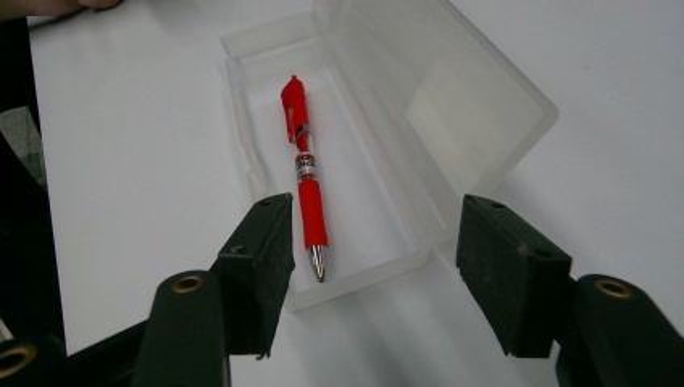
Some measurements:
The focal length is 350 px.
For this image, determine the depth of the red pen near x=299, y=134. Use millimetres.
about 208 millimetres
